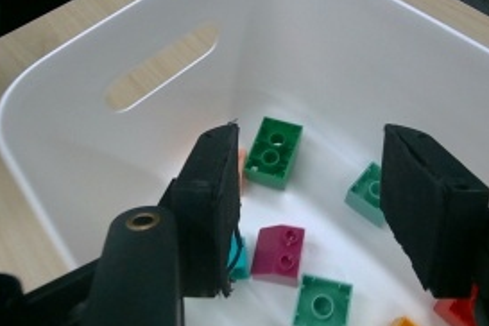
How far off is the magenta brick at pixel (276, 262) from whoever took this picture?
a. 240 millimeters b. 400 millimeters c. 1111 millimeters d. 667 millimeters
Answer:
a
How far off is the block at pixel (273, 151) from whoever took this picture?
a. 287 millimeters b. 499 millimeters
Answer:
a
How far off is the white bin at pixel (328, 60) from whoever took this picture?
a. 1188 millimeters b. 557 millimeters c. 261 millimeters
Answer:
c
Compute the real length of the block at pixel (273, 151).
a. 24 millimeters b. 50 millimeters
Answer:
b
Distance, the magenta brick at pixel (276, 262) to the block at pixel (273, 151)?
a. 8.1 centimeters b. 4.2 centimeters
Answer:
a
